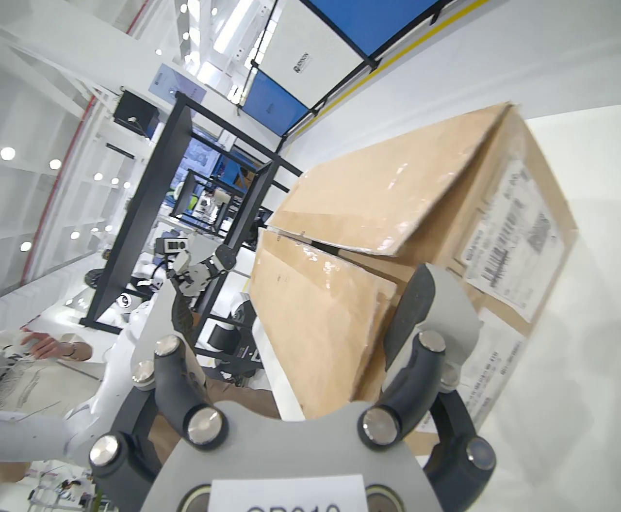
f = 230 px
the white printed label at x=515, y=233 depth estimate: 0.149 m.
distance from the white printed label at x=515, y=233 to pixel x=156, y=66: 3.789 m.
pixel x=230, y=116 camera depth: 2.879 m.
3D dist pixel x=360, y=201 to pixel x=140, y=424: 0.176 m.
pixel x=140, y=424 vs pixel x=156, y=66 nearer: Pixel x=140, y=424.
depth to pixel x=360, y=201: 0.186 m.
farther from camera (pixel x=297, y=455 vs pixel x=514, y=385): Pixel x=514, y=385.
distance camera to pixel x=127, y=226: 0.667 m.
